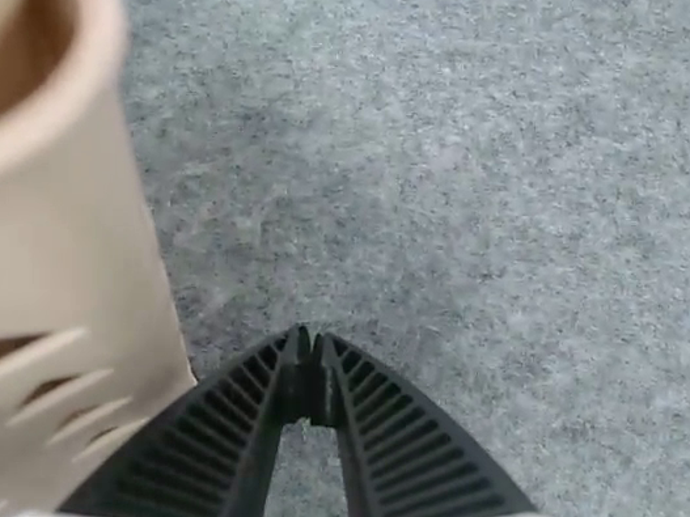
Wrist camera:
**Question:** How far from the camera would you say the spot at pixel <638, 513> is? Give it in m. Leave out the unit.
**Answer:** 0.184

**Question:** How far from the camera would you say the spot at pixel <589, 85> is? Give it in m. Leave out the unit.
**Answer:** 0.277

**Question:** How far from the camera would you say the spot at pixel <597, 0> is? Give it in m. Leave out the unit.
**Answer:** 0.309

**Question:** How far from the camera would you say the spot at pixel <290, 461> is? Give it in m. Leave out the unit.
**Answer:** 0.186

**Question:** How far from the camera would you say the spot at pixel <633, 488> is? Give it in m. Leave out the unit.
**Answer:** 0.188

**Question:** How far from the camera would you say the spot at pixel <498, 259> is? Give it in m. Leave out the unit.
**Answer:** 0.225

